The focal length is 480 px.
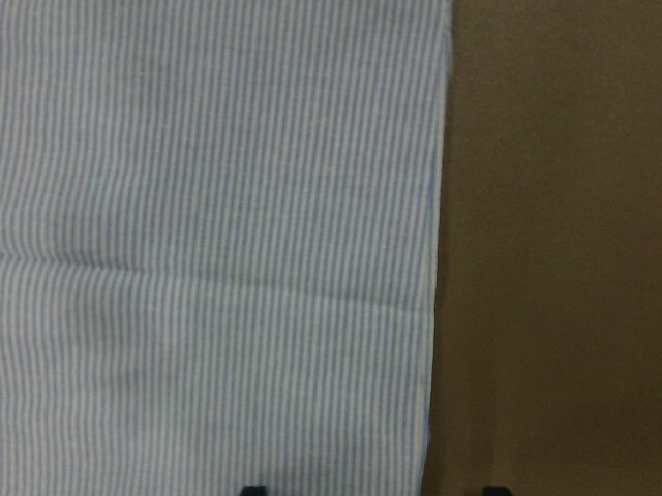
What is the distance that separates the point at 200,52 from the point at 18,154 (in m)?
0.064

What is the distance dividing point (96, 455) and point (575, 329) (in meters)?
0.155

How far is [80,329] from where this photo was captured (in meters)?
0.147

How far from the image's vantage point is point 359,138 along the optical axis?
0.144 m

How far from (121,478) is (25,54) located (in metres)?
0.134

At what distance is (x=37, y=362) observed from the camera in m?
0.148

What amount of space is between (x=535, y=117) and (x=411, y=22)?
47 millimetres

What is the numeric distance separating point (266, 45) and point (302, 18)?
0.044ft

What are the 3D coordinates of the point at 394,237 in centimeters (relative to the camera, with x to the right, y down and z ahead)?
(1.9, -0.3, 14.5)

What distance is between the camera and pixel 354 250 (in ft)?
0.479

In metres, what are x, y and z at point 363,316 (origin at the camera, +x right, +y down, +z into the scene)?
(0.010, 0.022, 0.148)

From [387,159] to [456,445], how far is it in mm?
92

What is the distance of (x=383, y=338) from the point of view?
14.8 centimetres

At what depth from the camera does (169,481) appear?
151mm

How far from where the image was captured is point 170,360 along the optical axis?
5.84 inches

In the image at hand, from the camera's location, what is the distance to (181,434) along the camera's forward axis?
15.0 centimetres

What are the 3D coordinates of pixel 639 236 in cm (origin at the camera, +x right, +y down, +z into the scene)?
(9.4, -0.3, 14.6)

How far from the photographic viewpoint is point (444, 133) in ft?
0.476
